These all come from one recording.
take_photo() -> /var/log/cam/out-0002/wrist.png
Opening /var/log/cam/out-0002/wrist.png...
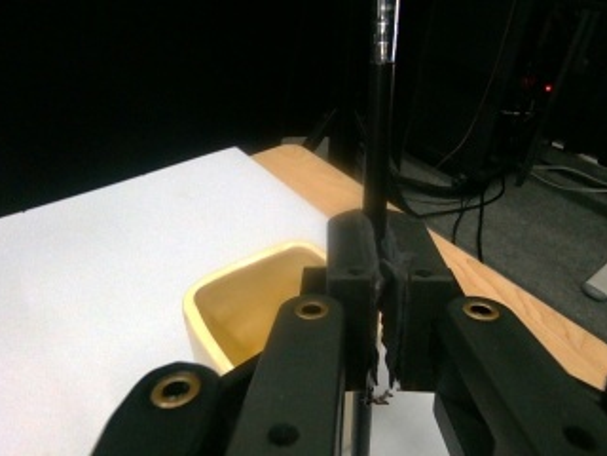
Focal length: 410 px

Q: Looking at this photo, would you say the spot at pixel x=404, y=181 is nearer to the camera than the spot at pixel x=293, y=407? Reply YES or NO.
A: NO.
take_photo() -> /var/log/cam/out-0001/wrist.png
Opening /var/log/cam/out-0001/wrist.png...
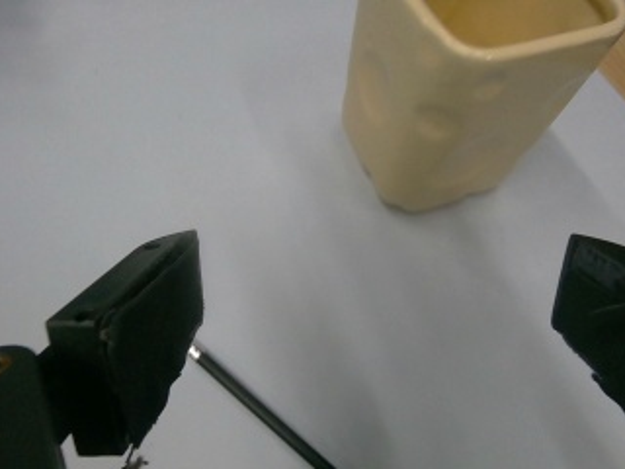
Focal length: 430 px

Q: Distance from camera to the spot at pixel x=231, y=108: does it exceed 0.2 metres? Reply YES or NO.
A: YES.
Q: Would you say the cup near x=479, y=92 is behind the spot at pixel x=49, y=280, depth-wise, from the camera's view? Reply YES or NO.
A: NO.
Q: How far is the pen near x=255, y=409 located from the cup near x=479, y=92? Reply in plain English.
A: About 0.16 metres apart.
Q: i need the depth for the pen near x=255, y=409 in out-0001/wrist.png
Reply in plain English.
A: Approximately 0.19 metres.
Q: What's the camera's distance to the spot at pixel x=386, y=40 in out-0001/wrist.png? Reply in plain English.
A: Around 0.16 metres.
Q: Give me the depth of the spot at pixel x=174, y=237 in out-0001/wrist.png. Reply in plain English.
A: It's 0.09 metres away.
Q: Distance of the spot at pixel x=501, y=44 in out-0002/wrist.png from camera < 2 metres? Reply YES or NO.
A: YES.
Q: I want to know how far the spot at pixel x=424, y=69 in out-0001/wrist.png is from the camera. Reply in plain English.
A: It's about 0.15 metres away.
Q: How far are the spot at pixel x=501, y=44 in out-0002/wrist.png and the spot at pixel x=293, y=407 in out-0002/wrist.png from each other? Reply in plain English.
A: Straight line: 1.50 metres.
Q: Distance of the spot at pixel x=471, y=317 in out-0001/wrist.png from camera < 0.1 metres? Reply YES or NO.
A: NO.
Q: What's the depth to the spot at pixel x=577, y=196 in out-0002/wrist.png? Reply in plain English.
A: The depth is 1.62 metres.
